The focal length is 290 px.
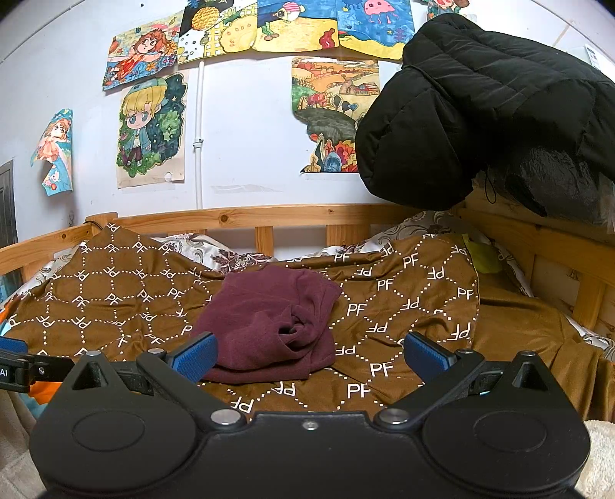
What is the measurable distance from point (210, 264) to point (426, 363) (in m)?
0.68

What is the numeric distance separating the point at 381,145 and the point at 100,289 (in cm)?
62.8

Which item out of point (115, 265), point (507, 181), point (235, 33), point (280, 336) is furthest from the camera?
point (235, 33)

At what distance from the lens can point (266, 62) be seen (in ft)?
2.30

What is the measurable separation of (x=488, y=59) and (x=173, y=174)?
870 mm

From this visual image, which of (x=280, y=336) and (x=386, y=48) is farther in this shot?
(x=386, y=48)

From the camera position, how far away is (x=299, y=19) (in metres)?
0.65

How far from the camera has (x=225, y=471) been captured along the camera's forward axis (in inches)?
1.57

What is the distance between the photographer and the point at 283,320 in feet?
1.29

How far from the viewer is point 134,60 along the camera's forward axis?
656 mm

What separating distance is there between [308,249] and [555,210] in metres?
0.63

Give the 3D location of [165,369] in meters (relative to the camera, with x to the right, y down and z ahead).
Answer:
(-0.045, 0.033, 0.077)

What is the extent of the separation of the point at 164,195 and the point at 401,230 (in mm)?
695

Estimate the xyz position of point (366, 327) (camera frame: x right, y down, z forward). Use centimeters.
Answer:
(9.3, 10.6, 47.2)

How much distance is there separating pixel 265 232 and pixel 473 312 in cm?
56.5

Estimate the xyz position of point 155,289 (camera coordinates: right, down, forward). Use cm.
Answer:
(-34.3, 5.4, 56.7)

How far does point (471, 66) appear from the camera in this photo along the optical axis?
378 millimetres

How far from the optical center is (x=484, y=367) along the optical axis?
0.258 ft

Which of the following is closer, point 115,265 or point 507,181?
point 507,181

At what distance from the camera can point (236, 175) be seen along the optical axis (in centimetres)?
79.2

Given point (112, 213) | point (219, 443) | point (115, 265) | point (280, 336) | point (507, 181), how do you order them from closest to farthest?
point (219, 443)
point (280, 336)
point (507, 181)
point (115, 265)
point (112, 213)

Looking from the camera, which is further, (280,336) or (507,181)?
(507,181)

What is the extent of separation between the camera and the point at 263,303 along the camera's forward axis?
46.2cm
